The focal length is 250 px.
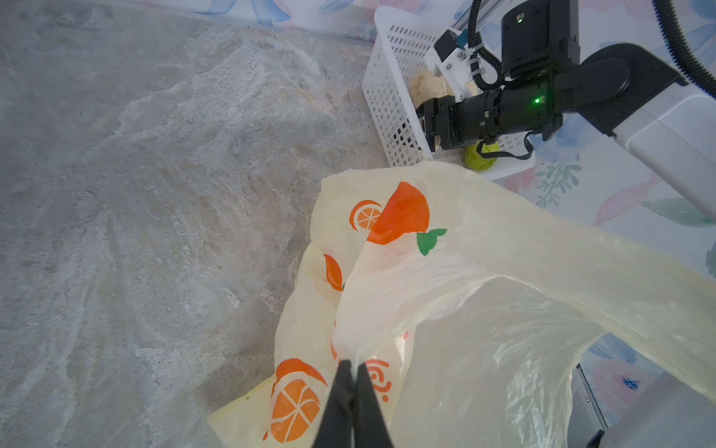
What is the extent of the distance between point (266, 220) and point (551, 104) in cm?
34.0

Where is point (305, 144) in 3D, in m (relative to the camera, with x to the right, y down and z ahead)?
(-0.068, -0.111, 0.357)

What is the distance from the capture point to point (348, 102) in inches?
16.63

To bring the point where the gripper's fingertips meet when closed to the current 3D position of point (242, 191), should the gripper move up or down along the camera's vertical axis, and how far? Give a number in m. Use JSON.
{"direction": "up", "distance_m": 0.091}

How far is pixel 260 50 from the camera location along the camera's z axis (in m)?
0.36

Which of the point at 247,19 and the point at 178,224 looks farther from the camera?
the point at 247,19

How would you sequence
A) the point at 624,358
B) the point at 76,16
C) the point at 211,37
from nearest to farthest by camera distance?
1. the point at 76,16
2. the point at 211,37
3. the point at 624,358

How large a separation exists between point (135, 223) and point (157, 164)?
2.40 inches

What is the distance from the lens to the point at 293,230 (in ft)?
1.04

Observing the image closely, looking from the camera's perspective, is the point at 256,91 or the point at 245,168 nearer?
the point at 245,168

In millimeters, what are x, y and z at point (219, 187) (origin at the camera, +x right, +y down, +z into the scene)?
(-150, -42, 283)

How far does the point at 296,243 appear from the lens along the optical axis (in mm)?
313

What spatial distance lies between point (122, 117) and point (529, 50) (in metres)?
0.43

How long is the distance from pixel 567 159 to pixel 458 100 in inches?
13.88

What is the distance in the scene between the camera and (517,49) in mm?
273

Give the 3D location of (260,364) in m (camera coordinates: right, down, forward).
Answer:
(-0.095, 0.132, 0.260)

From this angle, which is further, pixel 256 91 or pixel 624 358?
pixel 624 358

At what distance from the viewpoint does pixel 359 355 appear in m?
0.10

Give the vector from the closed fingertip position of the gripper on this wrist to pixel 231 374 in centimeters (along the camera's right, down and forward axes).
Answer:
(-11.8, 8.3, 15.0)

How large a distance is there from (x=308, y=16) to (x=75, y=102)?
1.132 ft

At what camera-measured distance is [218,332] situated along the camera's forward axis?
0.25 meters

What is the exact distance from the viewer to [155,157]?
0.26 meters

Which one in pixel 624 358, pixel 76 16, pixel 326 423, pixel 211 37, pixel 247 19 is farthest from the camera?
pixel 624 358

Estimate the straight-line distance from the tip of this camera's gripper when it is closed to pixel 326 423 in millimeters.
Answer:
32

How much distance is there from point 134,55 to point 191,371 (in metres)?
0.32

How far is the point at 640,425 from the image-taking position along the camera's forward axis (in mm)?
306

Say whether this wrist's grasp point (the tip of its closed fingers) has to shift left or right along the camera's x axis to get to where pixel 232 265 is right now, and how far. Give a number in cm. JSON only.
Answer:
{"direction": "left", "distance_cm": 13.0}
